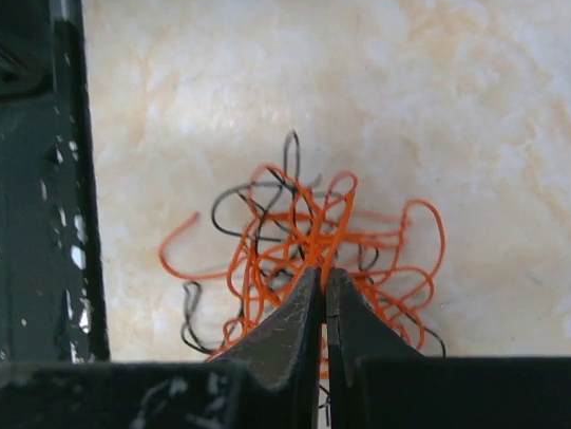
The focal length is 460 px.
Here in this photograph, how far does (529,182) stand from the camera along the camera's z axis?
0.795 ft

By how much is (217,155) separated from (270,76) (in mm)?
57

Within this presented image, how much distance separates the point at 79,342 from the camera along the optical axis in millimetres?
252

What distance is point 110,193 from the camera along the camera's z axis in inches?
10.57

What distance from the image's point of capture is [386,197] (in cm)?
25.0

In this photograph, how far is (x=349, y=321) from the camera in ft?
0.315

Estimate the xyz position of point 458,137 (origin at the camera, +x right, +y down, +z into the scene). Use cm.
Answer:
(9.9, -4.4, 25.2)

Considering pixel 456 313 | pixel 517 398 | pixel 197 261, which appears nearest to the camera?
pixel 517 398

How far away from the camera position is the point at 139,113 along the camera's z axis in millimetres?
276

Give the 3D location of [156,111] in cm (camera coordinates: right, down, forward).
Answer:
(-7.4, -6.0, 27.6)

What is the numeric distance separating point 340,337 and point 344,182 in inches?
6.83

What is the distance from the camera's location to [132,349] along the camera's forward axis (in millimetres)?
249

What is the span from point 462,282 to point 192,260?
0.481 feet

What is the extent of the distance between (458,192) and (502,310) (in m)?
0.068

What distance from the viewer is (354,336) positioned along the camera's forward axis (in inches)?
3.45

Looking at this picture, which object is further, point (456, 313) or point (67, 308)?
point (67, 308)

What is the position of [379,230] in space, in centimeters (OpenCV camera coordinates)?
(5.2, 0.9, 24.7)

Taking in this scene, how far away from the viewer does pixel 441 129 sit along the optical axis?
0.834ft

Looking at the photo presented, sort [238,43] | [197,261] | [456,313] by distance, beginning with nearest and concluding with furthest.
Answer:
[456,313]
[197,261]
[238,43]

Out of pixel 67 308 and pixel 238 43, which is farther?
pixel 238 43

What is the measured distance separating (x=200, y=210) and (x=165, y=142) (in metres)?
0.046

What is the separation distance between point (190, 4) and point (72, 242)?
15.7 cm

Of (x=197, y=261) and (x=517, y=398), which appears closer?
(x=517, y=398)
